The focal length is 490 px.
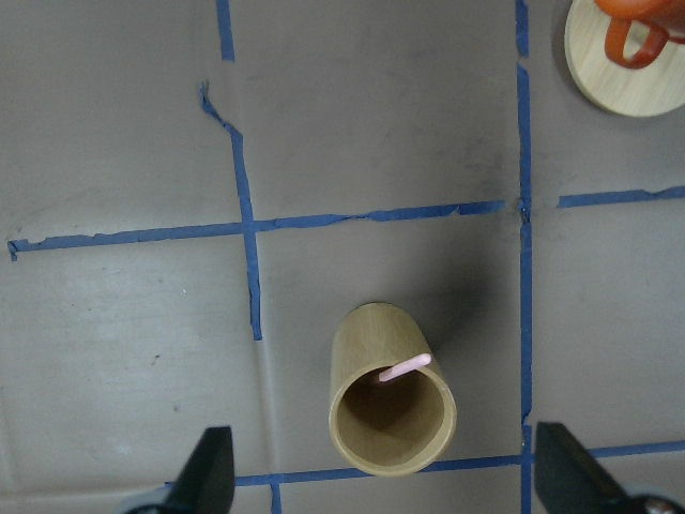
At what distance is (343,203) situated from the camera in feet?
1.367

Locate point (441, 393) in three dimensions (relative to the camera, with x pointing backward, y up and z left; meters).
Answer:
(-0.320, -0.090, -0.060)

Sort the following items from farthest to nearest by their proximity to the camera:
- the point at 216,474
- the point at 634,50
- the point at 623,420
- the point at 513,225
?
the point at 623,420 → the point at 513,225 → the point at 634,50 → the point at 216,474

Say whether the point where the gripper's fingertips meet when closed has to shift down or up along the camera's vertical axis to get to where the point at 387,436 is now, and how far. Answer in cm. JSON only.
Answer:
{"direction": "down", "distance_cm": 7.4}

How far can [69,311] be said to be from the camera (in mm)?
433

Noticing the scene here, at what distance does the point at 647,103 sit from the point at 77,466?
1.935ft

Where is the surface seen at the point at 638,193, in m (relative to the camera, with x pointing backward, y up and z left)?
(-0.417, 0.051, -0.245)

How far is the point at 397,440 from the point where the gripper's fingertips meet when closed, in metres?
0.210

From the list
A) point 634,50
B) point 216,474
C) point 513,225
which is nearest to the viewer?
point 216,474

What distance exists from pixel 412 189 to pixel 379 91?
8.3cm

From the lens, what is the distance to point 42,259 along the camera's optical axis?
424 millimetres

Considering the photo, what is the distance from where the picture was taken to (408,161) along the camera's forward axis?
41.1 cm

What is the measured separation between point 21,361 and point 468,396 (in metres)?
0.403

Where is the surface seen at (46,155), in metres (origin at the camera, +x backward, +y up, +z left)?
(-0.408, 0.081, 0.250)

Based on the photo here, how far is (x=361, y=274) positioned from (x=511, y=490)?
0.837ft

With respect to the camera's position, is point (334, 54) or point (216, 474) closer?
point (216, 474)

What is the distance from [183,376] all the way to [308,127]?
24.6 cm

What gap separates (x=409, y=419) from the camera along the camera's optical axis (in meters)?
0.373

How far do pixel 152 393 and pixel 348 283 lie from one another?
20.5 centimetres

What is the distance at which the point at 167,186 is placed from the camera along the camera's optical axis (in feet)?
1.356

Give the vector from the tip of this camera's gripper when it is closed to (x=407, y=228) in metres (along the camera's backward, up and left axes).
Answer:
(-0.262, 0.081, -0.039)

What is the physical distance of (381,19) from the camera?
39.0 centimetres

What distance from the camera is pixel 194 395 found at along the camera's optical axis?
0.448 metres

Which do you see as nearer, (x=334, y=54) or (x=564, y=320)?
(x=334, y=54)

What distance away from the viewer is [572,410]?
45.4 cm

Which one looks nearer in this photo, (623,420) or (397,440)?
(397,440)

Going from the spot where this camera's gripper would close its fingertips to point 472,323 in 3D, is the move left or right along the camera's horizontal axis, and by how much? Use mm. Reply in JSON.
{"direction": "right", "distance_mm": 98}
